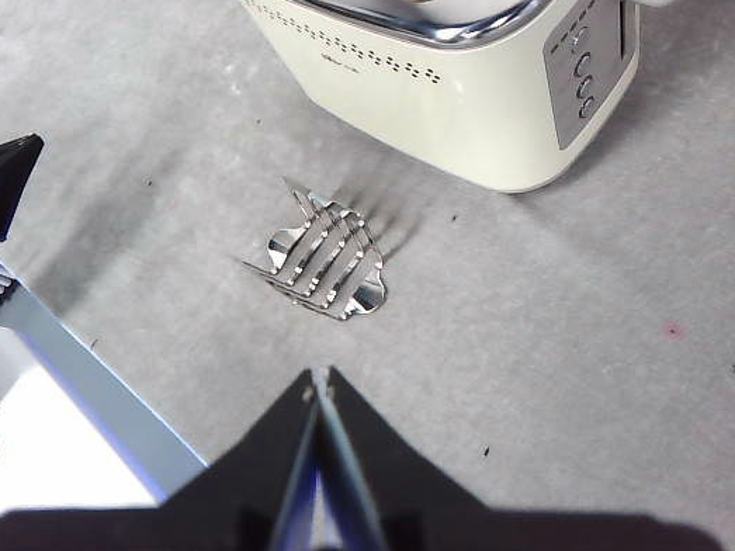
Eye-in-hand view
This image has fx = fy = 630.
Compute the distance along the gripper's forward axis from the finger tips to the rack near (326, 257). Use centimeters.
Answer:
35.9 cm.
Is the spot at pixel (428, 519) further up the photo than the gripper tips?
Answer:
No.
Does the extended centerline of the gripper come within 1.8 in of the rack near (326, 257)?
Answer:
No.
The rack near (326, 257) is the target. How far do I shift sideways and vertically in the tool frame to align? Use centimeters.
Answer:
0.5 cm right / 10.5 cm down.
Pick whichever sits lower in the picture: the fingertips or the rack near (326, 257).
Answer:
The fingertips.
